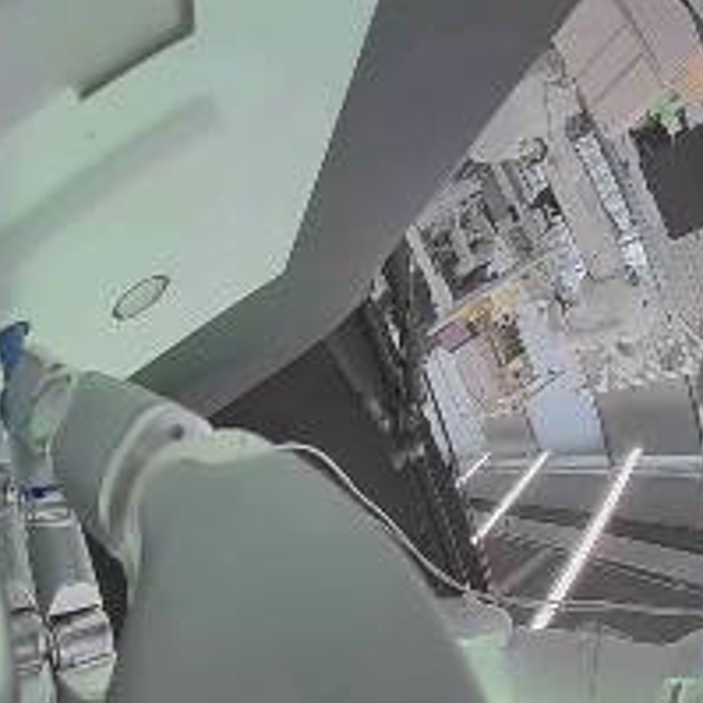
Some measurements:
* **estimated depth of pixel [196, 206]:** 14.8 cm
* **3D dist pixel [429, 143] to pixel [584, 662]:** 38.8 cm
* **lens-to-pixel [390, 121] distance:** 20.4 cm
